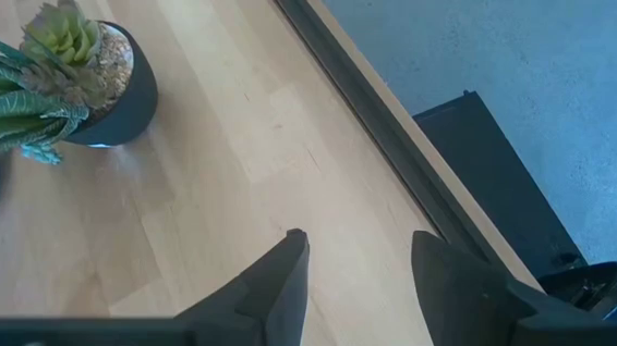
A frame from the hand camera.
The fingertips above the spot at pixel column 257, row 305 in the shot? Yes.
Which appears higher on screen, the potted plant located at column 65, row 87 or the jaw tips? In the picture, the potted plant located at column 65, row 87 appears higher than the jaw tips.
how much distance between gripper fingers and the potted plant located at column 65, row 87 Measured at the fingertips, my distance to the potted plant located at column 65, row 87 is 0.233 meters.
